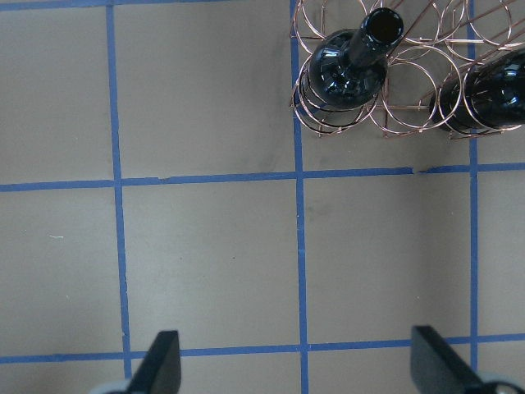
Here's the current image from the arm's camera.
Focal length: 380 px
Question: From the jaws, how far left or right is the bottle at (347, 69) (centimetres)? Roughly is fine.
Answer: right by 6 centimetres

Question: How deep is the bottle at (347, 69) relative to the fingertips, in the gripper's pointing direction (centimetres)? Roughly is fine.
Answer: 17 centimetres

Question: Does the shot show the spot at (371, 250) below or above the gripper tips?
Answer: above

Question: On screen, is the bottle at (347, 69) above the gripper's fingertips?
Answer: yes

